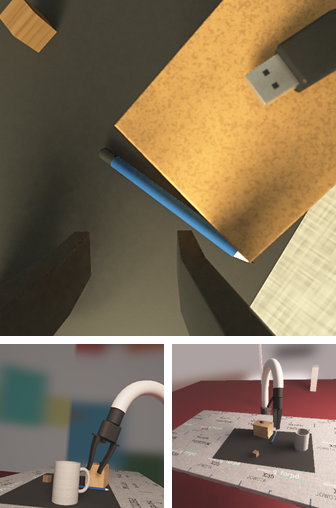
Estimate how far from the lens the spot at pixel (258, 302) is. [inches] 6.4 inches.
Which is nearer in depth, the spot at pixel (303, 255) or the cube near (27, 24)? The spot at pixel (303, 255).
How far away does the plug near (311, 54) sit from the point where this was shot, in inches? 2.7 inches.
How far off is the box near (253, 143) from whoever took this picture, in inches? 3.2 inches.
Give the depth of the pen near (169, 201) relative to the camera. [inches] 6.7 inches.
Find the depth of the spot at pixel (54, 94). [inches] 8.4 inches.
